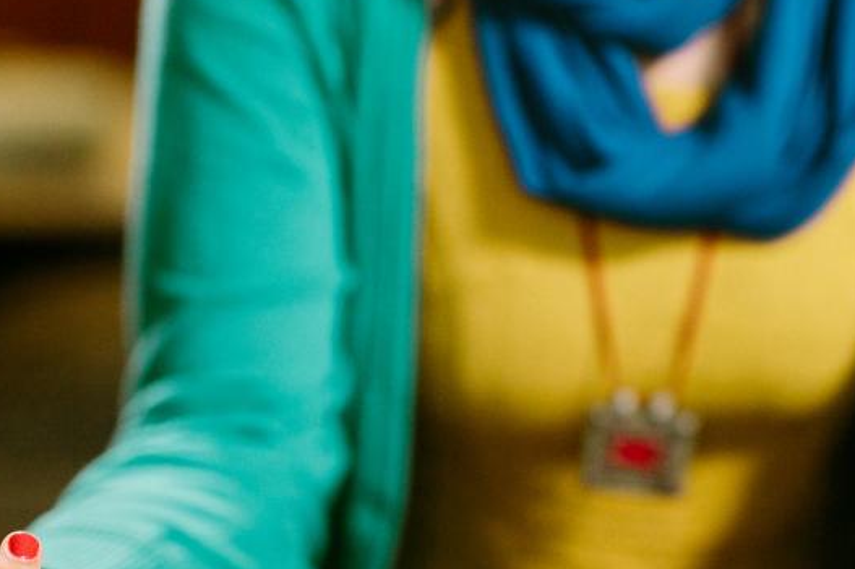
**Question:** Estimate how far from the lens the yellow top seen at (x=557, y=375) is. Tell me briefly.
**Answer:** 38.9 inches, roughly.

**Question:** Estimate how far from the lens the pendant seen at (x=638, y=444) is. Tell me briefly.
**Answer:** 38.9 inches, roughly.

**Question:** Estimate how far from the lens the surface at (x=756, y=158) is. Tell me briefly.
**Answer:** 37.6 inches, roughly.

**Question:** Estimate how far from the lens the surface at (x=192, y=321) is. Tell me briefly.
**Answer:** 35.7 inches, roughly.

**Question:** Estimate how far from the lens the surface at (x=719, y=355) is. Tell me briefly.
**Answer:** 39.0 inches, roughly.

